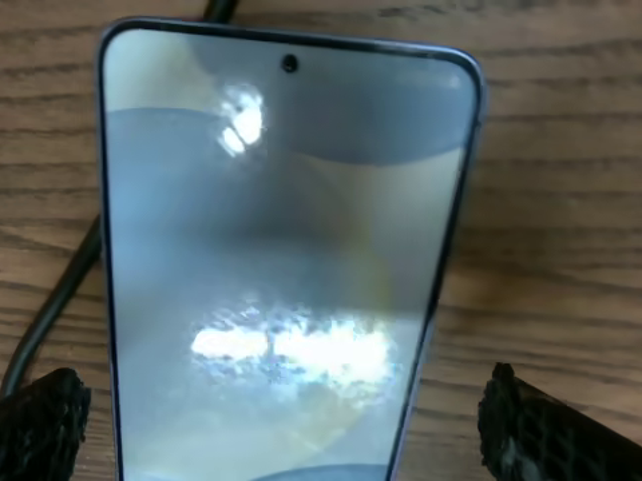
<question>Camera distance of the surface at (20, 334)?
A: 2 in
B: 8 in
C: 4 in
D: 14 in</question>
<answer>C</answer>
<question>Need depth of the surface at (454, 392) from the camera.
A: 9 in
B: 18 in
C: 5 in</question>
<answer>C</answer>
<question>How far back from the lens is the surface at (606, 249)?
A: 4 in
B: 3 in</question>
<answer>A</answer>
<question>Can you tell if the surface at (218, 26) is closer to the camera than the surface at (464, 438)?
A: No
B: Yes</question>
<answer>B</answer>
<question>Under 2.1 in from the camera, the surface at (392, 271)?
A: Yes
B: No</question>
<answer>B</answer>
<question>Can you measure the surface at (606, 249) to the surface at (454, 392)?
A: 3 in
B: 2 in</question>
<answer>B</answer>
<question>Looking at this photo, what's the depth of the surface at (421, 191)? No need to be exact.</question>
<answer>4 in</answer>
